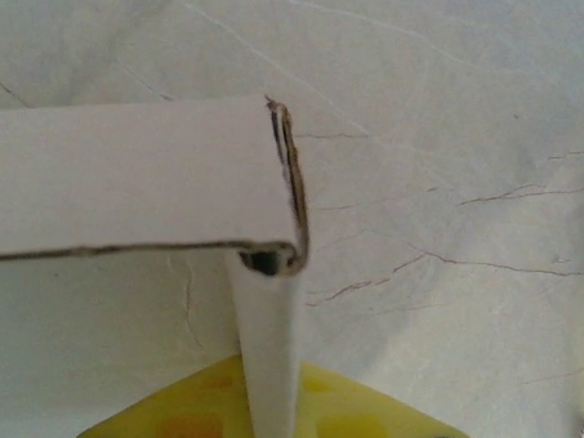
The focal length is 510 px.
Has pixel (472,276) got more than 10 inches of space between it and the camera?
No
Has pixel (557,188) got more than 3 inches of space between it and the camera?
Yes
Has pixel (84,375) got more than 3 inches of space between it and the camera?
Yes
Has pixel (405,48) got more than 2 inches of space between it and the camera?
Yes
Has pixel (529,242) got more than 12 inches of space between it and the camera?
No
